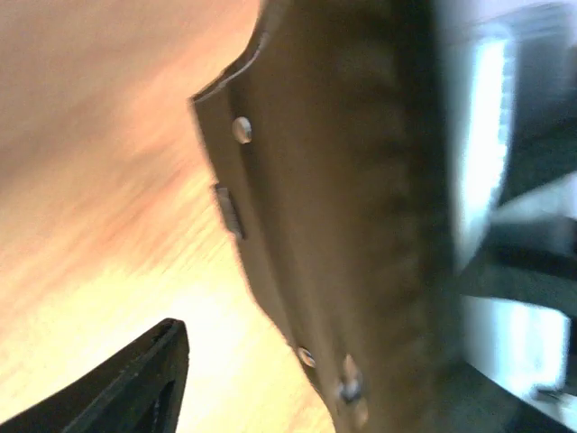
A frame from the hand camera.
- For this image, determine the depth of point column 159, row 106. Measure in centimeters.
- 20.4 cm.
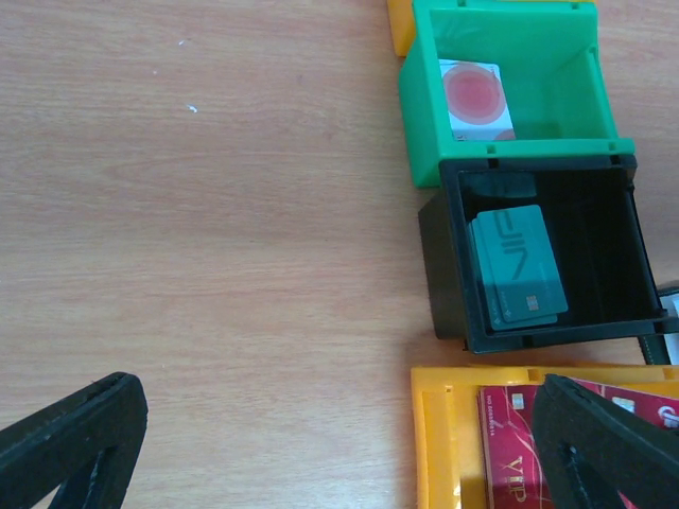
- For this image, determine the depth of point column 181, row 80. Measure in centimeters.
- 33.2 cm.
